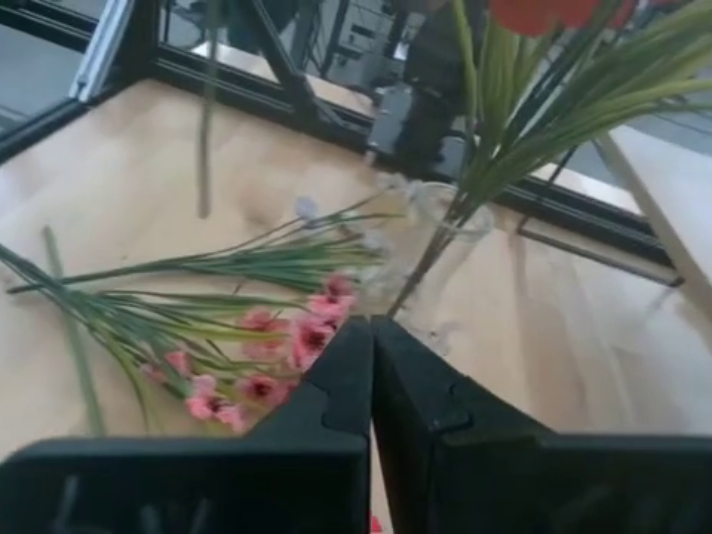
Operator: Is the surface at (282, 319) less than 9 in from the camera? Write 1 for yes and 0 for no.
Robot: 0
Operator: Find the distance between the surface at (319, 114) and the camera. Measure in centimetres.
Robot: 57.4 cm
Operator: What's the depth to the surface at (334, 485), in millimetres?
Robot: 34 mm
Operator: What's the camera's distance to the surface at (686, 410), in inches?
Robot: 16.6 in
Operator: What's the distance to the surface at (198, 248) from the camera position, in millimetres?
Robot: 382 mm
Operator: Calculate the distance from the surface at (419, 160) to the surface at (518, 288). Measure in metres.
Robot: 0.192 m
